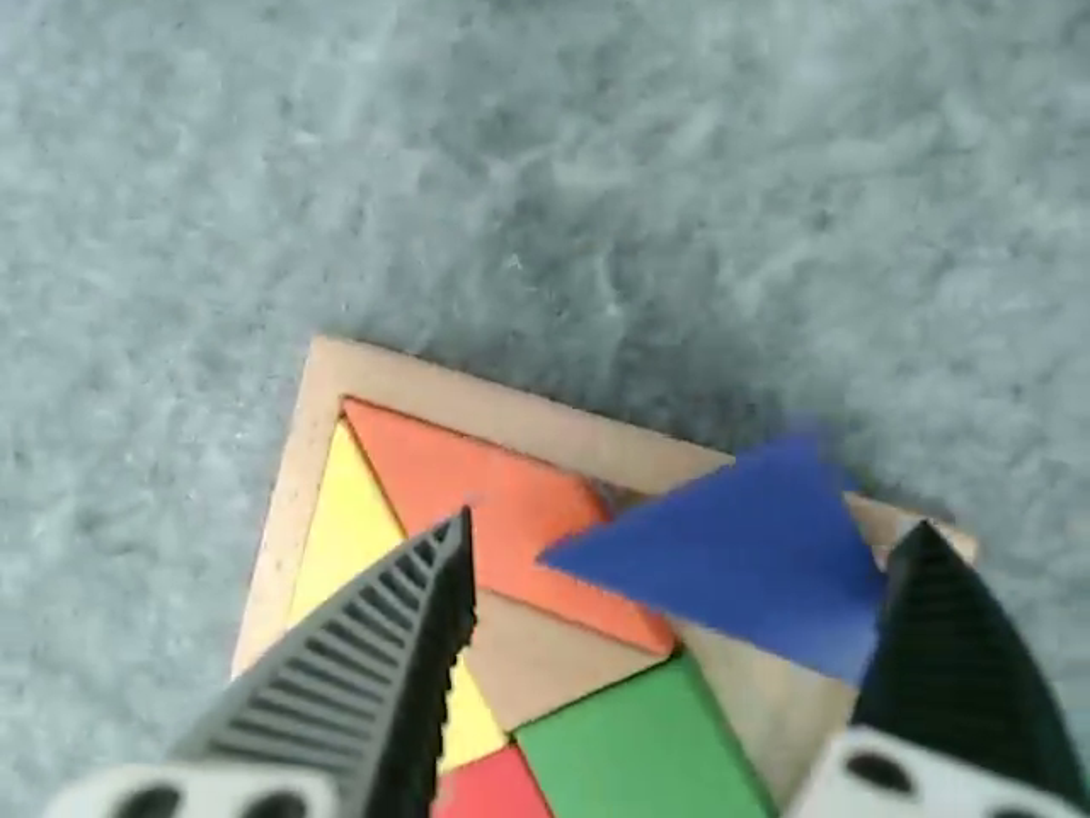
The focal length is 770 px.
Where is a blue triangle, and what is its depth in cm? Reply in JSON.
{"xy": [755, 554], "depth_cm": 12.4}
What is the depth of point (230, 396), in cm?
16.2
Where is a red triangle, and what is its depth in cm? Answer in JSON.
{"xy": [433, 469], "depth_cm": 14.7}
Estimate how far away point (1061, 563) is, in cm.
12.3
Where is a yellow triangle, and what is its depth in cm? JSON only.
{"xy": [353, 527], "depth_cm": 15.4}
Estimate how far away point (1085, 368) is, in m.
0.12
